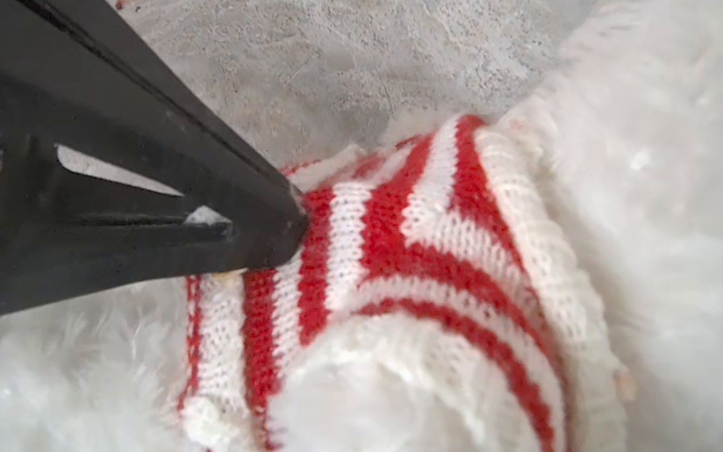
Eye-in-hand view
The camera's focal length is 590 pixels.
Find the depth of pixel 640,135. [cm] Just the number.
11.8

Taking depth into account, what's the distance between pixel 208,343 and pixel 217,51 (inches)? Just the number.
9.0

